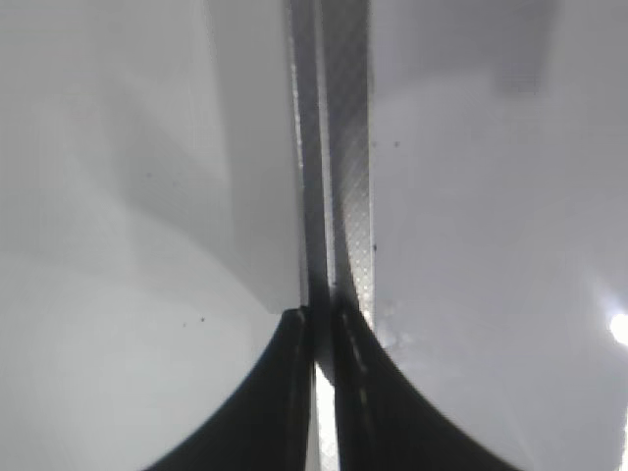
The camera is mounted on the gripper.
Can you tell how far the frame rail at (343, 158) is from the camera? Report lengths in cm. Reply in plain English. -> Close to 11.0 centimetres.
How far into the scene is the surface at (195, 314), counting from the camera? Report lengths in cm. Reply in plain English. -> Roughly 12.2 centimetres from the viewpoint.
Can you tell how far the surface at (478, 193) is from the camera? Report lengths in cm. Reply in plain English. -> Looks like 11.5 centimetres.
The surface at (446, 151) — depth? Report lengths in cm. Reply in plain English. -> 11.1 centimetres, roughly.
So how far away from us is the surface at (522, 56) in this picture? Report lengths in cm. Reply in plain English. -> Estimated at 10.6 centimetres.
